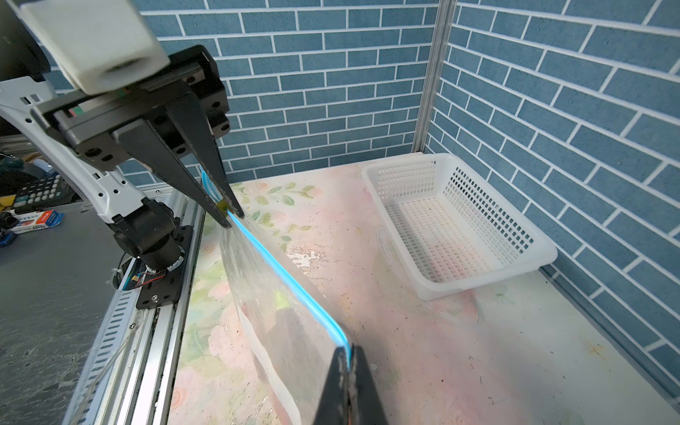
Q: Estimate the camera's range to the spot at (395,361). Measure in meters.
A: About 0.389 meters.
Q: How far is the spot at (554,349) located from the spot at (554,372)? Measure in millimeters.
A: About 37 millimeters.
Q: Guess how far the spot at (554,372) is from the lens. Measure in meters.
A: About 0.378 meters.
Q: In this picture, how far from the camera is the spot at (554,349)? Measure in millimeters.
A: About 401 millimeters.
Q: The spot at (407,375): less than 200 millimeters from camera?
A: No.
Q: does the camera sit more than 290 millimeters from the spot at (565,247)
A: Yes.
